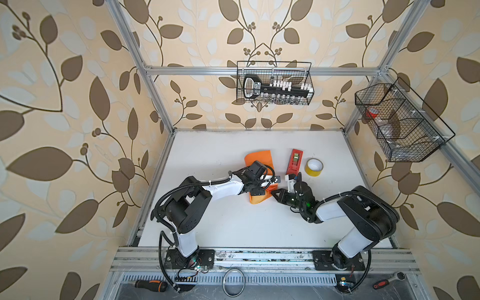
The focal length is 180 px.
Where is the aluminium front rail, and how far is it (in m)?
(126, 259), 0.771 m
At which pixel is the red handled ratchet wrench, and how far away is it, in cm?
(401, 276), 70.7 cm
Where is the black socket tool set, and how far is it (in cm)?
(276, 91), 85.7 cm
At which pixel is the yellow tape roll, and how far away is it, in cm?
(313, 167), 103.1 cm
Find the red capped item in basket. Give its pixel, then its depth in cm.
(370, 111), 88.3 cm
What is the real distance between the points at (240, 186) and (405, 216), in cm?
75.6
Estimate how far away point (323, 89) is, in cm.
102.7
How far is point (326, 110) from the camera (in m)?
1.12
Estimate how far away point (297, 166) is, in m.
0.99
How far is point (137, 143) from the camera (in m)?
0.91
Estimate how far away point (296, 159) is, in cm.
99.5
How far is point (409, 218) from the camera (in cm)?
78.9
